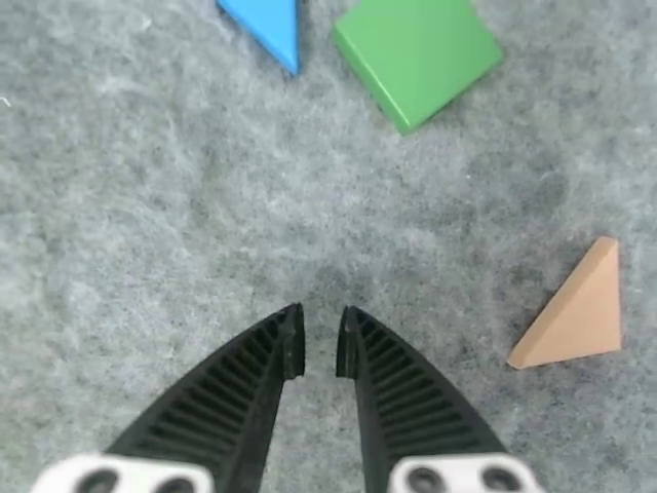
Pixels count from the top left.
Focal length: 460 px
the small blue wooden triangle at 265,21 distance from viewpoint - 123mm
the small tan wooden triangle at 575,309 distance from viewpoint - 138mm
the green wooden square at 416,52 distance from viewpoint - 127mm
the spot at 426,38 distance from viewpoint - 127mm
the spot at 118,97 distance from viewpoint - 127mm
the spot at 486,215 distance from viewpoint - 141mm
